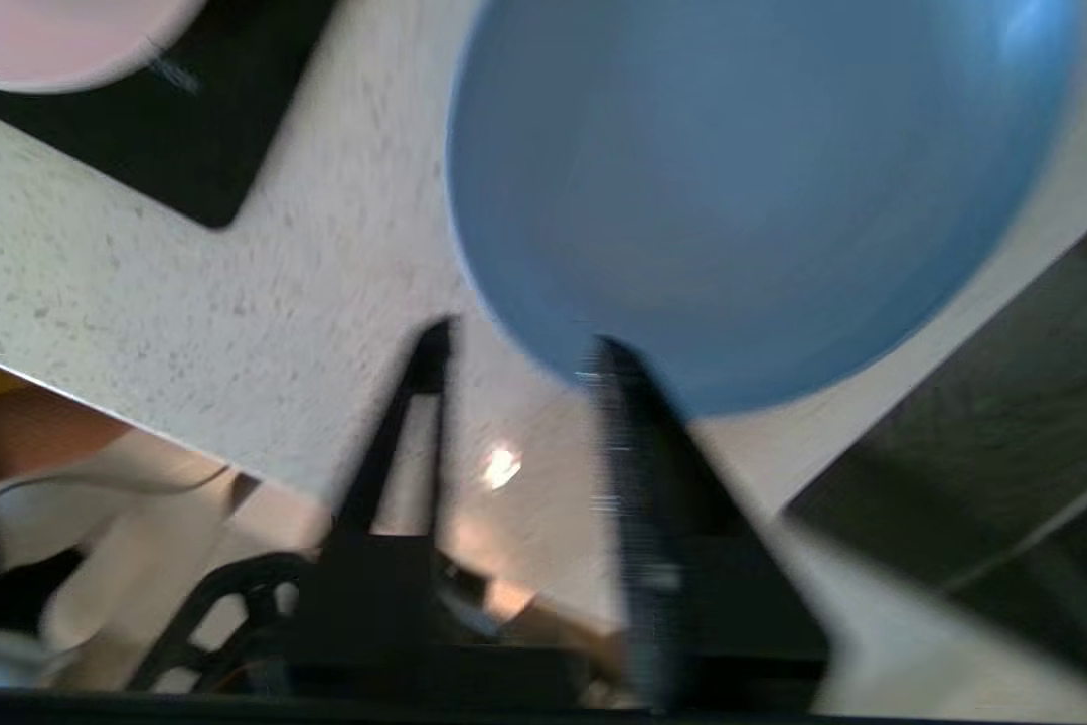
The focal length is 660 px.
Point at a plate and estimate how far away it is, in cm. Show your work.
Location: (744, 167)
Edge pixels: (450, 207), (1019, 207)
Apparent size = 1019 - 450 = 569 px
Real size: about 20.8 cm
Distance = focal length * real size / apparent size = 660 * 20.8 / 569 = 24.1 cm
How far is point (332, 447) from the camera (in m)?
0.300
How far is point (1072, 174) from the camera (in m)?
0.260
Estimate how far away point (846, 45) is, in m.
0.231
